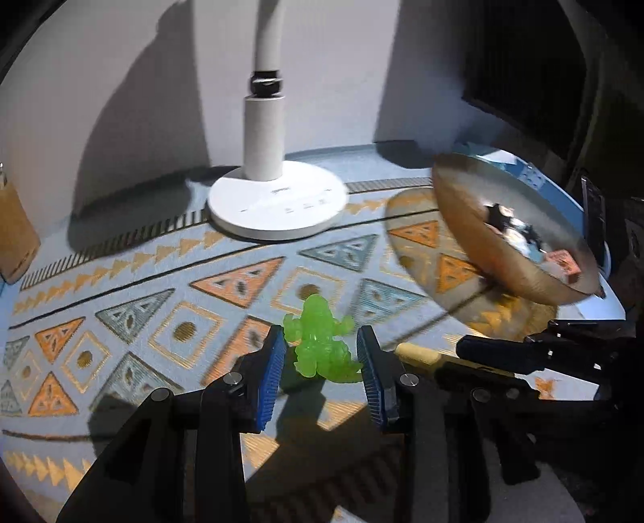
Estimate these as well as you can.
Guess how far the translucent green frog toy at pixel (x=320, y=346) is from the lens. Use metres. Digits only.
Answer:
0.111
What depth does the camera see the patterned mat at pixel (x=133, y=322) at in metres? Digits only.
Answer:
0.151
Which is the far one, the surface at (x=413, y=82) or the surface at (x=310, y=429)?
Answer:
surface at (x=413, y=82)
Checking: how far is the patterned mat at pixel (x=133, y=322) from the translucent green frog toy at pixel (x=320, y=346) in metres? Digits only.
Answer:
0.152
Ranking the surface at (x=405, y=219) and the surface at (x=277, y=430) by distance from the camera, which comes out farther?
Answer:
surface at (x=405, y=219)
